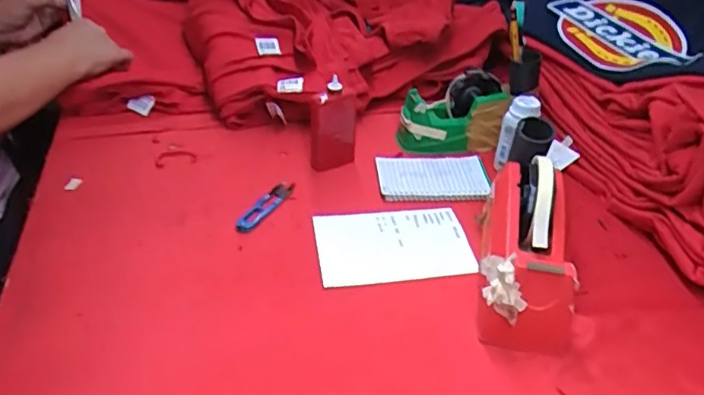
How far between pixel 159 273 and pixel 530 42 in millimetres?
531

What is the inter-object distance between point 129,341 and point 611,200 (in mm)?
547

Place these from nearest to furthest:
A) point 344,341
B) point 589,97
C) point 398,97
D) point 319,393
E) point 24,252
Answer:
1. point 319,393
2. point 344,341
3. point 24,252
4. point 589,97
5. point 398,97

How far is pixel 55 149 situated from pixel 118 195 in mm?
139

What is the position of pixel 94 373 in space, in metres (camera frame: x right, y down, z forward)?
(-0.212, 0.145, 0.475)

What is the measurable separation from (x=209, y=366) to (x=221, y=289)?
0.271 ft

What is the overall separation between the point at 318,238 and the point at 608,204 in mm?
348

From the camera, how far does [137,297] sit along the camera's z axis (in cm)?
54.3

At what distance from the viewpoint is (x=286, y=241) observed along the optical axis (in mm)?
605

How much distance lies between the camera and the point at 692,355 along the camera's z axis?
519 mm

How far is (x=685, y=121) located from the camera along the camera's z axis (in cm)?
56.6

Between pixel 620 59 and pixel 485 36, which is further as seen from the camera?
pixel 485 36

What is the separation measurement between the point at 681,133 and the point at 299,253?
401 mm

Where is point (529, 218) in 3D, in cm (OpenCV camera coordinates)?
(16.4, 1.9, 53.4)

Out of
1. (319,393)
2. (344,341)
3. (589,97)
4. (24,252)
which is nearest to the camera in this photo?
(319,393)

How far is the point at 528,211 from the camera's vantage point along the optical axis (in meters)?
0.536

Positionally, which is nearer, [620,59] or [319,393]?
[319,393]

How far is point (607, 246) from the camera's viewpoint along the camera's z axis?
635 mm

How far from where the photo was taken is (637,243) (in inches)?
25.26

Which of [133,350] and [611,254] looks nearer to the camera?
[133,350]

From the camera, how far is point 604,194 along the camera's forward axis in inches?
27.34

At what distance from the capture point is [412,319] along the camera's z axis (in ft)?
1.779

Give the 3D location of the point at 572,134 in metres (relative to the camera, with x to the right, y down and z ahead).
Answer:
(0.295, -0.085, 0.771)
